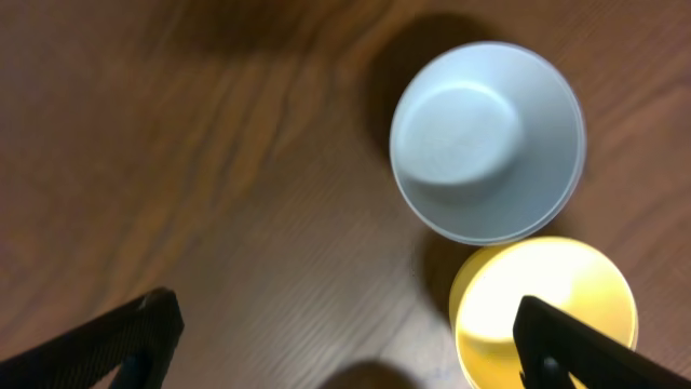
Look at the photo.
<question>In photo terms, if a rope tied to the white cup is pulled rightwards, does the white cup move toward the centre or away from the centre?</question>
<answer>away from the centre</answer>
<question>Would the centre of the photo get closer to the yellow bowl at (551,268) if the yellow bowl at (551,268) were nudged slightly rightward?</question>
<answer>no</answer>
